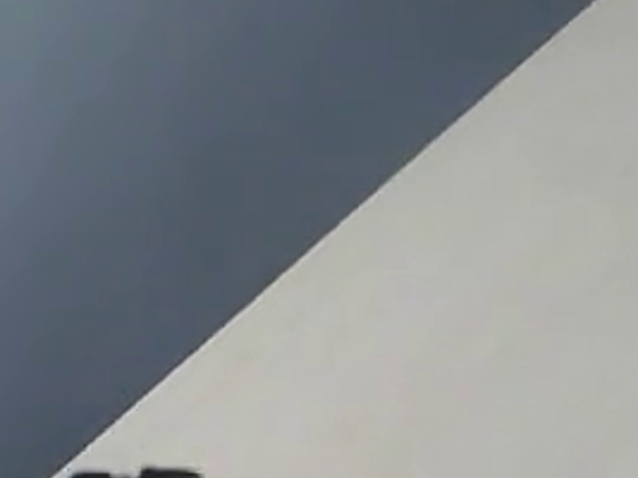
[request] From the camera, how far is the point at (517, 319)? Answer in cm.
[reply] 54.1 centimeters
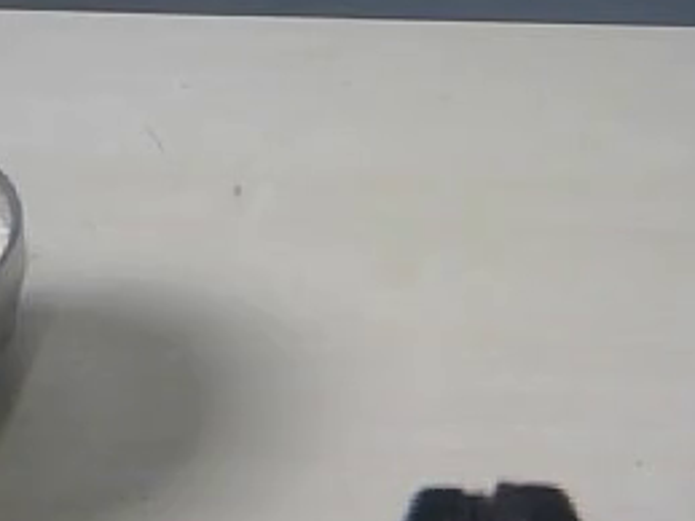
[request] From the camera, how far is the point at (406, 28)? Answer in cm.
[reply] 67.3 centimeters
